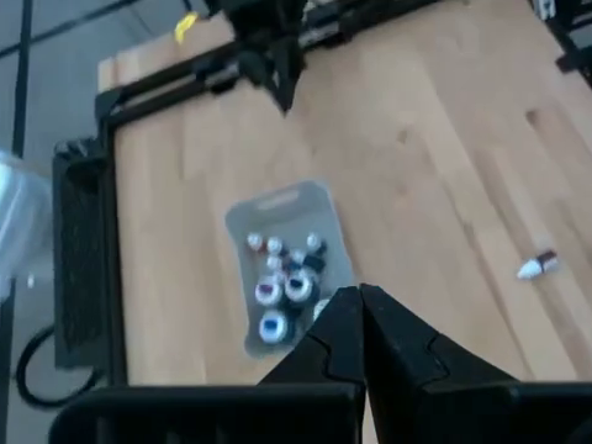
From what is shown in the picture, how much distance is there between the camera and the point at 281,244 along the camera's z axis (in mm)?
532

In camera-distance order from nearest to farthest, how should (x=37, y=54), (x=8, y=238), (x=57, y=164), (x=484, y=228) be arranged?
1. (x=484, y=228)
2. (x=57, y=164)
3. (x=8, y=238)
4. (x=37, y=54)

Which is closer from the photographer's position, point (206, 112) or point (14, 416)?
point (206, 112)

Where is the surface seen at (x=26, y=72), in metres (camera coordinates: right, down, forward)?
(-1.510, -0.841, 2.320)

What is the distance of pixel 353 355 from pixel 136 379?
568 millimetres

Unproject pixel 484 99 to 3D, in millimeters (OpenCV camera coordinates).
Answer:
(272, -177, 562)

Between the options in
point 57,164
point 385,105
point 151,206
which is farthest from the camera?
point 57,164

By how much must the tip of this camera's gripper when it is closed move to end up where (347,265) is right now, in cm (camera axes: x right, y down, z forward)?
(5.2, 3.7, 41.5)

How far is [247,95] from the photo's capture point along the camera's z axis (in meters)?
0.690

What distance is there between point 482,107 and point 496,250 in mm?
214

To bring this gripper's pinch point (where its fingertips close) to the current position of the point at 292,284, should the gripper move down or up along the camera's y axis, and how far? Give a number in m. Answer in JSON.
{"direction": "down", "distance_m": 0.049}

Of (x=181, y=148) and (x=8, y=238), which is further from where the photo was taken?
(x=8, y=238)

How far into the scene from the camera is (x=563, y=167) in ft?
1.623

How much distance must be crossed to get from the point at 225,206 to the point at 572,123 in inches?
19.69

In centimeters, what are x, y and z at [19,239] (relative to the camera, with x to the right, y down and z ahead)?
(-76.5, 5.0, 114.1)

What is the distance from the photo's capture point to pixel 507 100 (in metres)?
0.551

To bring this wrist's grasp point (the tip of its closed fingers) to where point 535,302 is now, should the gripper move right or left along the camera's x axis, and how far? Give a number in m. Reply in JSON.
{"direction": "right", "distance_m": 0.263}

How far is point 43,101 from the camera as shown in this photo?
217.7 centimetres

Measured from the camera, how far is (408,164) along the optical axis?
55.7cm

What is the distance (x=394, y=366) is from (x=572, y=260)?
49.0 centimetres

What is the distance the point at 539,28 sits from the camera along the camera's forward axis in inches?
22.79

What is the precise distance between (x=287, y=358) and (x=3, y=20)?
3.313 metres

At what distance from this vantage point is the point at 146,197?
66.5cm

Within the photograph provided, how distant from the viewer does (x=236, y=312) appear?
1.794ft

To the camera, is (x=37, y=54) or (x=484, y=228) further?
(x=37, y=54)

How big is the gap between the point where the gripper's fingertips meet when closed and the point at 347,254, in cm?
41.4

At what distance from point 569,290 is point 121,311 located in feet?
1.942
